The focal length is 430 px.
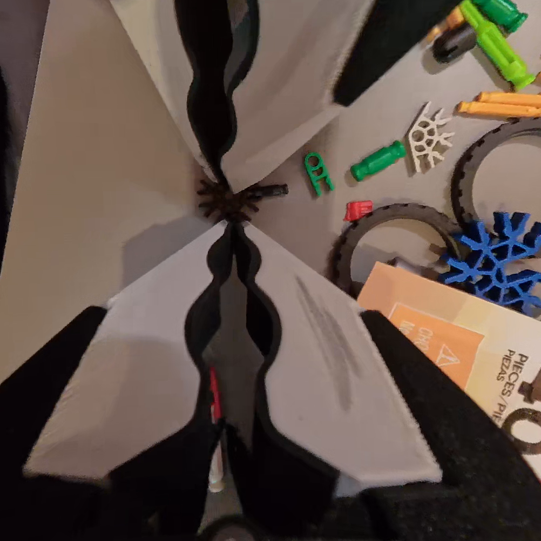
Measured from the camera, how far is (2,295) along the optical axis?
161 millimetres

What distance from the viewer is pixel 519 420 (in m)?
0.152

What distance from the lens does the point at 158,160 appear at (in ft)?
0.508

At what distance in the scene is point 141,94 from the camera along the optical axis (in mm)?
153

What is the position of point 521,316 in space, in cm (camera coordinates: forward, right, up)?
(14.4, 7.7, -1.4)

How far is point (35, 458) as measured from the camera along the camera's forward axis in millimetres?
63

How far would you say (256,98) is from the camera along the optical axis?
0.323ft

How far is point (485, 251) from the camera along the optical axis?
0.463ft

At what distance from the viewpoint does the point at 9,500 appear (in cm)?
5.7

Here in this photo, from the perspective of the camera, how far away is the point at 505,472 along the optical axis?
68 mm

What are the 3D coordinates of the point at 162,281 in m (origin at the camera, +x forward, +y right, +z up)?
(0.103, -0.027, -0.002)

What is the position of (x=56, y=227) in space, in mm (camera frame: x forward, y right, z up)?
(158, -82, 17)
